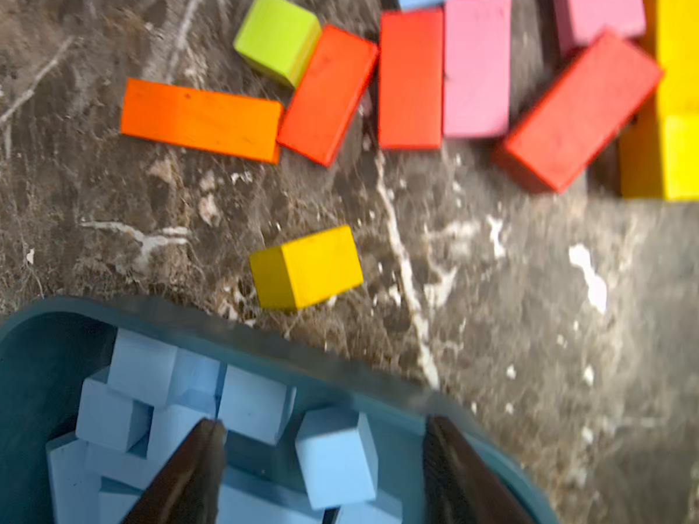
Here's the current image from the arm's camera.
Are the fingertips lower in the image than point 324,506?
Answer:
No
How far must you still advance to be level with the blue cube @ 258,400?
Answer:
2.4 in
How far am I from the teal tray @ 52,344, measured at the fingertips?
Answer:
6.6 in
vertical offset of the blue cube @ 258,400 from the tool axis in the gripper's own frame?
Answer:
2.6 in down
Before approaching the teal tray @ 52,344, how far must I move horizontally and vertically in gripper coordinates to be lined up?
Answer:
5.2 in left and 2.2 in down
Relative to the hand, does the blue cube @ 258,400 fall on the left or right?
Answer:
Left
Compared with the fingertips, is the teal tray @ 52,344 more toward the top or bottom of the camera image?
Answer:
Top
